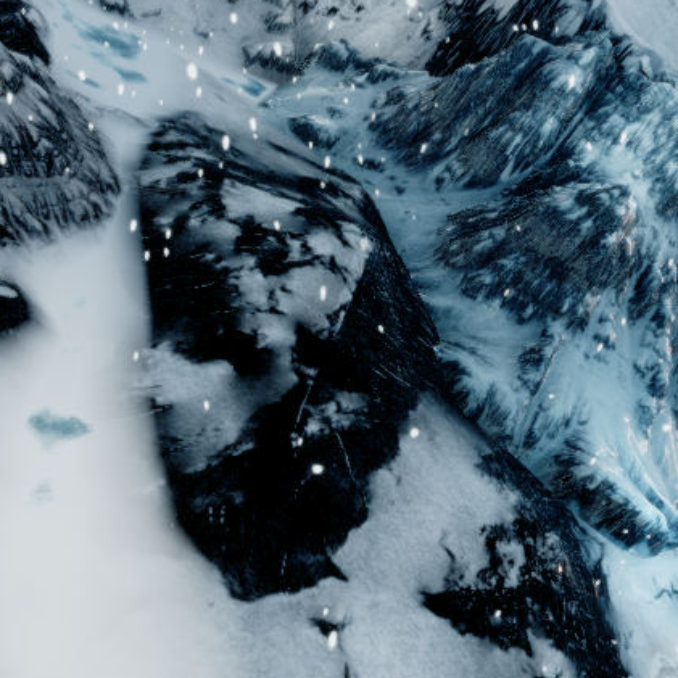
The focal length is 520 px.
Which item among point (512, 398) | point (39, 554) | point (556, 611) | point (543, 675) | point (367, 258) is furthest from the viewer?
point (512, 398)

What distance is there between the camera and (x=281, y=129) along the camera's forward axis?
36.4ft

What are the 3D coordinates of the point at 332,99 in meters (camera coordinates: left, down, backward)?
(0.03, -5.05, -11.94)

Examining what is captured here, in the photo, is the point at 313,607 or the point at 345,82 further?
the point at 345,82

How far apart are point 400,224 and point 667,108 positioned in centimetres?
596

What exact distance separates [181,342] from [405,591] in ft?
11.6

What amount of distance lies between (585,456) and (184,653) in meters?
6.27

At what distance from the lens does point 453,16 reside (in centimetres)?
1240

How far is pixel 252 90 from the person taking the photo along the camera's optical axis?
1223cm

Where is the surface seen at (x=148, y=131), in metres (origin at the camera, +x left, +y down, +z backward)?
(2.79, -3.06, -8.77)

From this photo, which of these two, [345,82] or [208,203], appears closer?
[208,203]

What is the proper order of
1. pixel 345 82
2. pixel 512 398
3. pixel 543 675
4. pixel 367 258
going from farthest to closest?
1. pixel 345 82
2. pixel 512 398
3. pixel 367 258
4. pixel 543 675

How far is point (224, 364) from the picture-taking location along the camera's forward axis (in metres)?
5.66

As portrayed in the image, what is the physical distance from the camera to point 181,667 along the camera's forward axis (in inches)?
156

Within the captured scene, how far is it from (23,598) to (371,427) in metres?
3.44

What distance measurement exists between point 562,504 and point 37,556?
267 inches

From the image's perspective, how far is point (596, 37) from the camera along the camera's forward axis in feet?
34.2

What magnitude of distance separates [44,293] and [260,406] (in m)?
2.55

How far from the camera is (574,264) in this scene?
8.78 m

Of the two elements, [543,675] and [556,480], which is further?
[556,480]

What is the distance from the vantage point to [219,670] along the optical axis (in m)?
4.01

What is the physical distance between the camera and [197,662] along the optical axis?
4.02m

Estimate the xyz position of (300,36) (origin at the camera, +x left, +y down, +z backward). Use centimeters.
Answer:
(75, -681, -1304)
